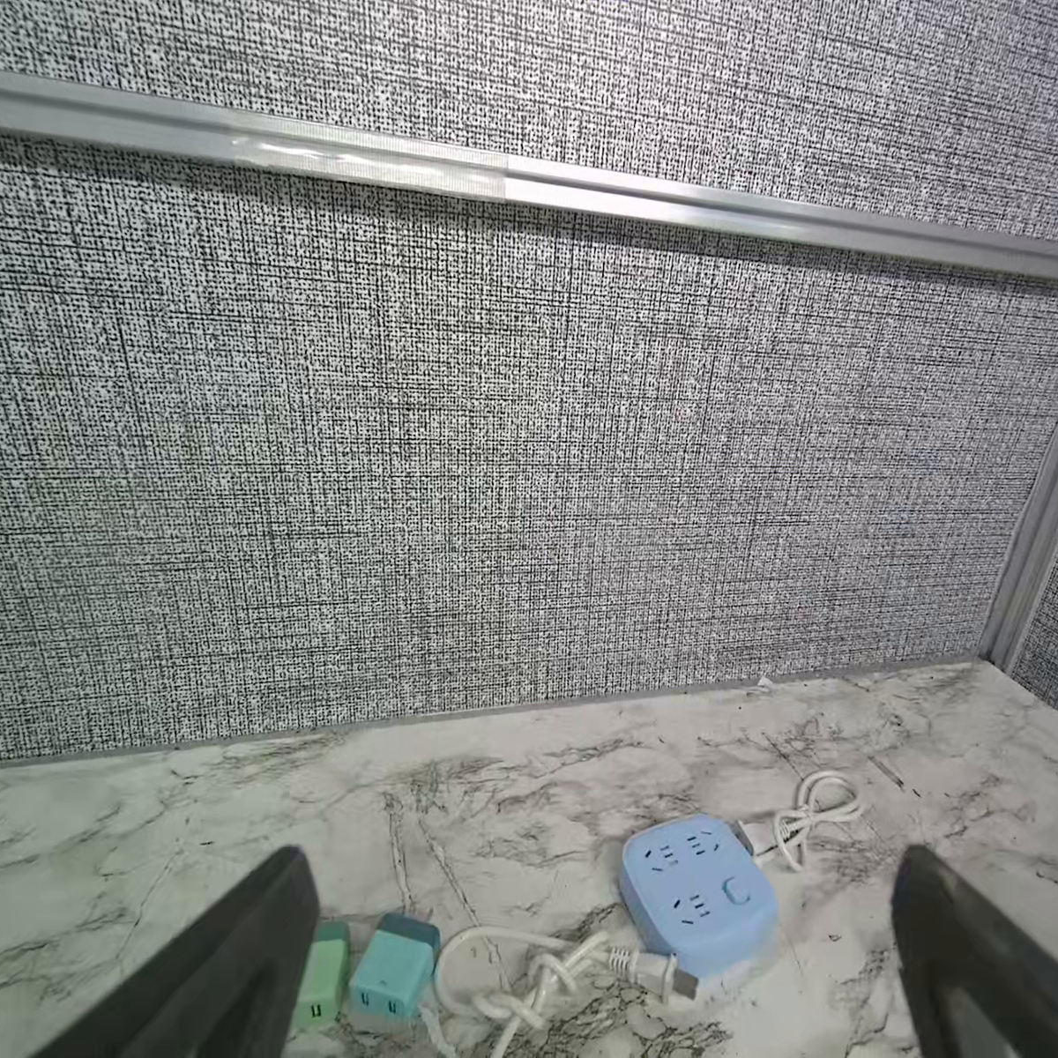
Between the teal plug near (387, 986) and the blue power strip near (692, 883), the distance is 206 mm.
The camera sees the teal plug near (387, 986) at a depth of 349 mm.
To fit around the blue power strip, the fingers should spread 99 mm.
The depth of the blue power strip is 421 mm.
